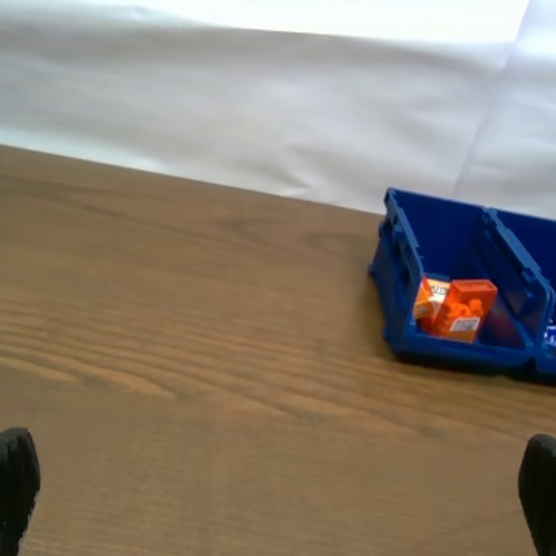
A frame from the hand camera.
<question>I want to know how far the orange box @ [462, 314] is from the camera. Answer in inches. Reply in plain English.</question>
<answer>Measured from the camera, the orange box @ [462, 314] is 15.0 inches away.</answer>
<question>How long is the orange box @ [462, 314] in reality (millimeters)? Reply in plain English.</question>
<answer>Judging from the image, the orange box @ [462, 314] is about 50 millimeters long.</answer>
